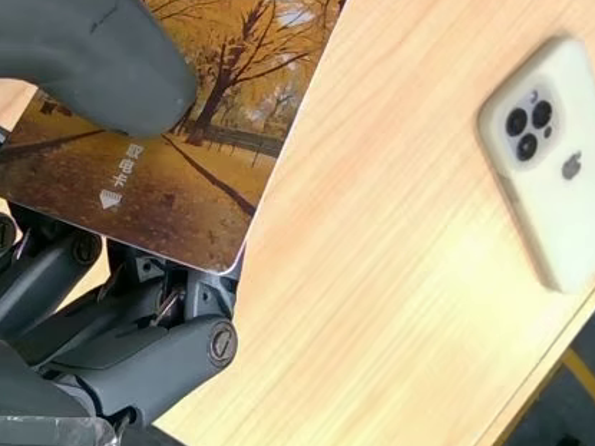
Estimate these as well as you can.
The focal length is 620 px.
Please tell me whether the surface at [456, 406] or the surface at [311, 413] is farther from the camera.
the surface at [456, 406]

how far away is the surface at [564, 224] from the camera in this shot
16.9 inches

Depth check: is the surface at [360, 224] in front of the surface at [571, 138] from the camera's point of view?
yes

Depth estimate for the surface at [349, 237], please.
13.7 inches

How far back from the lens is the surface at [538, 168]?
15.6 inches

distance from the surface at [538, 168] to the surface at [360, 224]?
4.8 inches

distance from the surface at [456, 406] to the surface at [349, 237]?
6.6 inches

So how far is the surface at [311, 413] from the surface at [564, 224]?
7.9 inches

